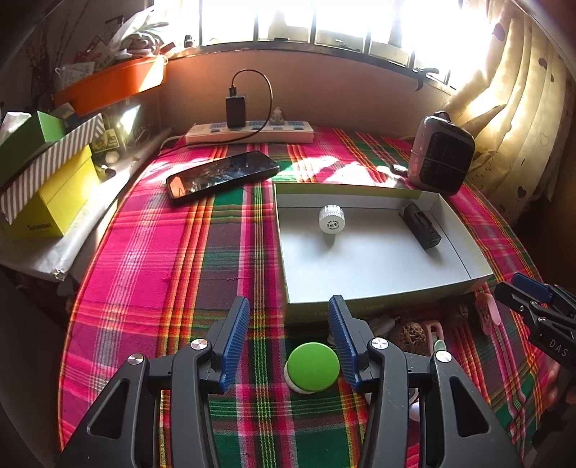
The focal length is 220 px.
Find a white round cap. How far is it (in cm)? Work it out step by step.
Position in the image: (331, 220)
Edge pixels: (331, 205), (331, 233)
Apparent size = 233 − 205 = 28 px
Real size ≈ 3.1 cm
Depth = focal length × real size / apparent size = 220 × 3.1 / 28 = 24.4 cm
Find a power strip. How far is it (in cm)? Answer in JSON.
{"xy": [295, 130], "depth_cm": 39.2}
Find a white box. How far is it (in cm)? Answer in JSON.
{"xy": [374, 264], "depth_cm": 21.7}
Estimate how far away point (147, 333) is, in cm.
15.1
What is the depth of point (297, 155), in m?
0.37
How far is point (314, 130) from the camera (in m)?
0.48
